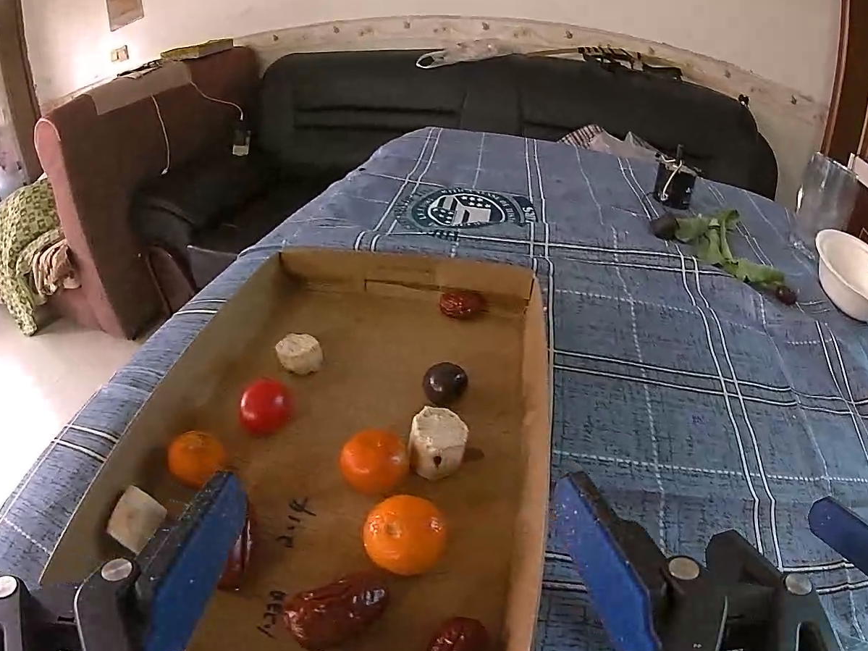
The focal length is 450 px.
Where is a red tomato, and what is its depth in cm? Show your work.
Pixel: (263, 410)
Edge pixels: (265, 378), (265, 434)
Size in the image = 434 - 378 = 56 px
Real size ≈ 3.0 cm
Distance = focal length * real size / size in the image = 450 * 3.0 / 56 = 24.1 cm
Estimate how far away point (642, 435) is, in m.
0.242
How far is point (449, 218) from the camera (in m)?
0.452
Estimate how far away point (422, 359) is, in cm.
28.9
